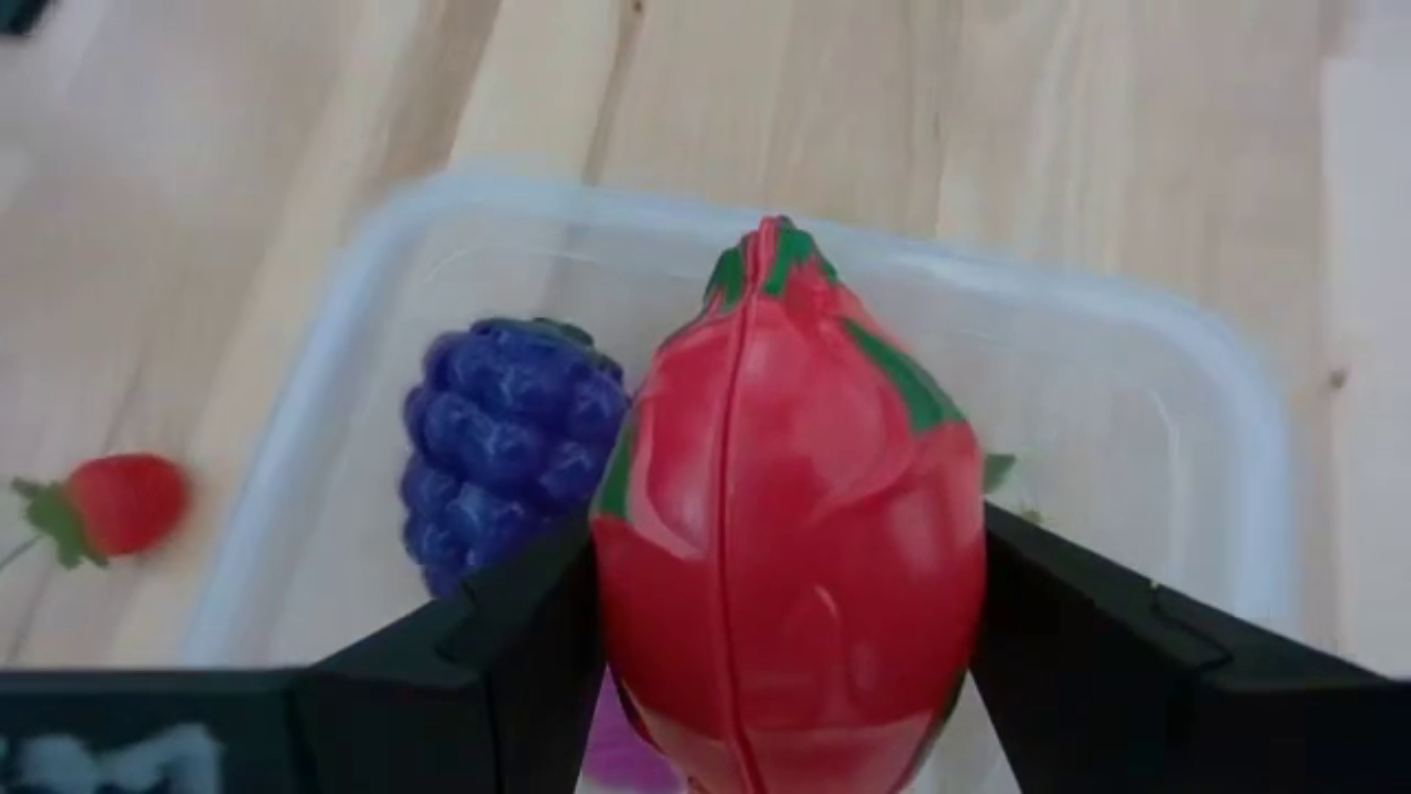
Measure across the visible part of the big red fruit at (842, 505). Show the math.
Actual size ≈ 4.3 cm
Edges: (596, 505), (982, 505)
Apparent size = 982 - 596 = 386 px
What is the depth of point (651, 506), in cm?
7.5
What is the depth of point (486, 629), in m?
0.065
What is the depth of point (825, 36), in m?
0.207
